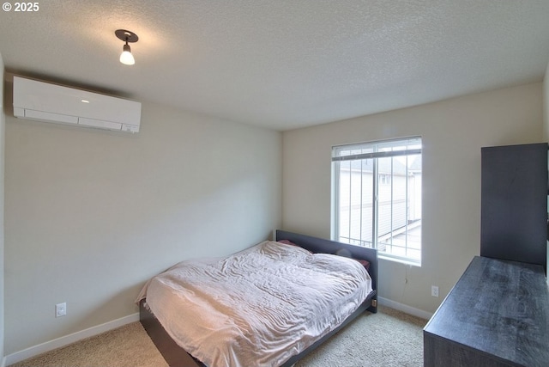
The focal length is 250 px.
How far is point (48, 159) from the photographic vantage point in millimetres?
2314

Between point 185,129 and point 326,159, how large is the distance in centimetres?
202

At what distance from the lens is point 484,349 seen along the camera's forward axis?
39.9 inches

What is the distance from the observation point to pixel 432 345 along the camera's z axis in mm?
1119

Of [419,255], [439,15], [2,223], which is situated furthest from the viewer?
[419,255]

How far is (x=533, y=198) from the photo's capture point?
2.00m

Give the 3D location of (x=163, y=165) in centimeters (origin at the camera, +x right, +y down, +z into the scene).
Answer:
(-132, -21, 301)

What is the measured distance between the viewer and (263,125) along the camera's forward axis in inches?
157

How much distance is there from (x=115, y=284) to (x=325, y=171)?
9.75 ft

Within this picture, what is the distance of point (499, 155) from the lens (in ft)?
7.12

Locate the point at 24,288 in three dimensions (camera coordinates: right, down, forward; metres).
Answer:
(-2.19, 0.92, 2.22)

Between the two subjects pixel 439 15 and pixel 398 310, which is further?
pixel 398 310

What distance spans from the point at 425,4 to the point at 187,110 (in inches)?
105

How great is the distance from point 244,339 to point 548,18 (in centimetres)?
260

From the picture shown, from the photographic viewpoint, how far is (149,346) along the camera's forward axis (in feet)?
7.77

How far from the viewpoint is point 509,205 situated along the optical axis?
6.93 ft

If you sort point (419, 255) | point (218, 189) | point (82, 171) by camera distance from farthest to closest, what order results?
point (218, 189), point (419, 255), point (82, 171)

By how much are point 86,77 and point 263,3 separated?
1.88 meters

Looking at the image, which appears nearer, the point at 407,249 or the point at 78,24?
the point at 78,24

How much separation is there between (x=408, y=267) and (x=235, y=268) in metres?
2.04

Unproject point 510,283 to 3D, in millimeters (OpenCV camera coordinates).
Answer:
(1556, 655, 1668)

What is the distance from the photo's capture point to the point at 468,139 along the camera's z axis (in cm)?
259

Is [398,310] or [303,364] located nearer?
[303,364]
